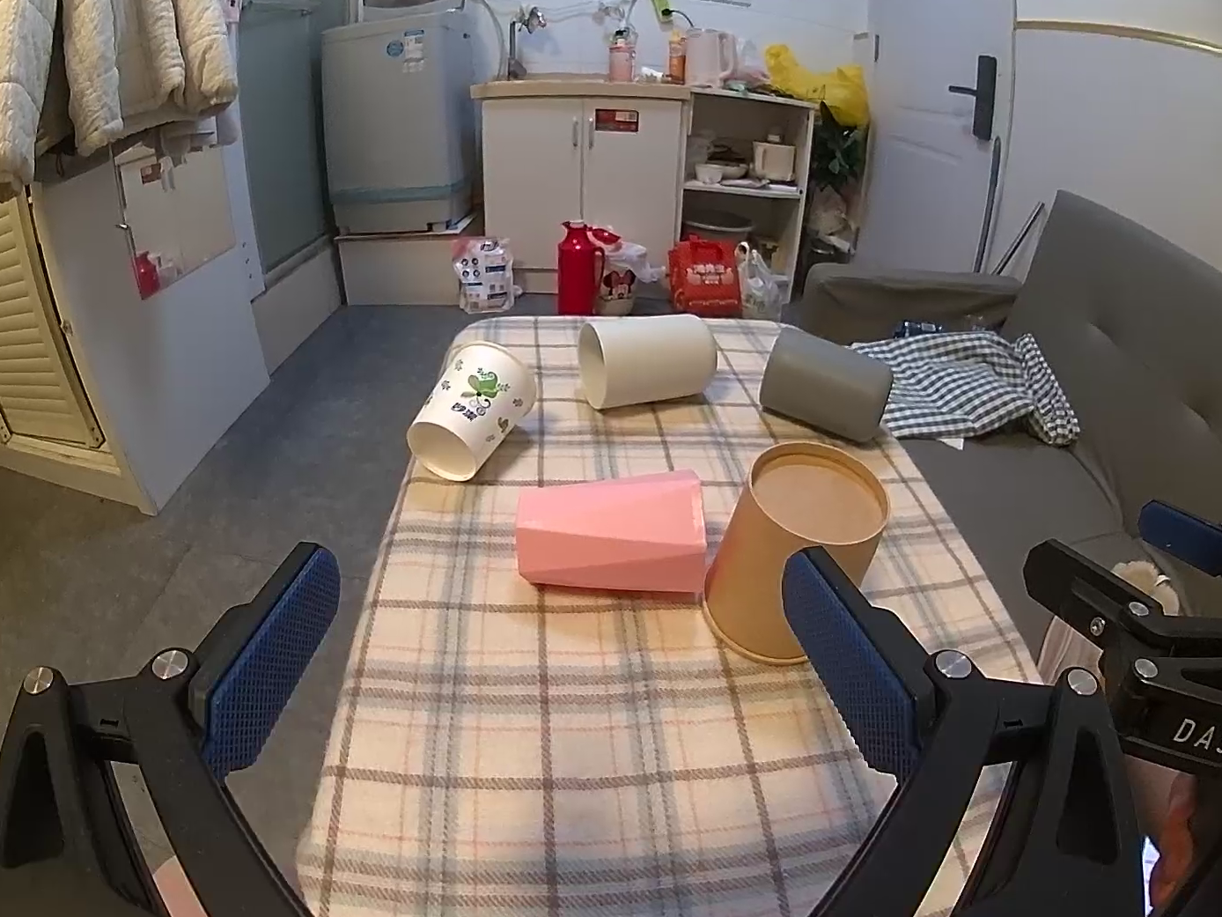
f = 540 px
(1) If a crop box centered on the tan cup at (760, 558) were slid until it was centered on the white printed cup at (472, 410), would it slide right or left?
Solution: Left.
(2) Could the gripper sweep through the whole right half of the photo and hit the grey cup at (824, 385)?
Solution: Yes.
(3) If the white printed cup at (472, 410) were knocked directly away from the tan cup at (760, 558), would it slide toward the right or left edge of the picture?
Solution: Left.
(4) Suppose the photo is turned upside down. Does the grey cup at (824, 385) end up nearer the bottom than the pink faceted cup at (611, 543)?
Solution: Yes.
